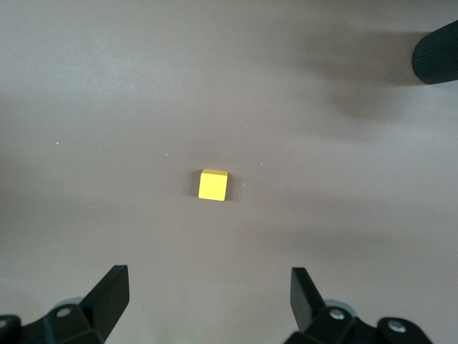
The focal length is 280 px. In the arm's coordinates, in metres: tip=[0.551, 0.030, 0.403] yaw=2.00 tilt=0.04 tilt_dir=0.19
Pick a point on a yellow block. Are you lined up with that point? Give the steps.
Yellow block: at (213, 180)
Spot straight below the gripper: (224, 177)
Error right in the image ≈ -0.020 m
Error up in the image ≈ -0.006 m
Image right, in the arm's axes = (cos(yaw), sin(yaw)) = (cos(2.00), sin(2.00)) = (-0.416, 0.909)
Image up, in the arm's axes = (-sin(yaw), cos(yaw)) = (-0.909, -0.416)
Move = error right × image right + error up × image up = -0.020 × (-0.416, 0.909) + (-0.006) × (-0.909, -0.416) = (0.014, -0.016) m
Target = tip + move = (0.551, 0.030) + (0.014, -0.016) = (0.565, 0.014) m
Length of the move = √(0.014² + (-0.016)²) = 0.021 m
Lined up (within 0.02 m)? 0.021 ≥ 0.02, so no
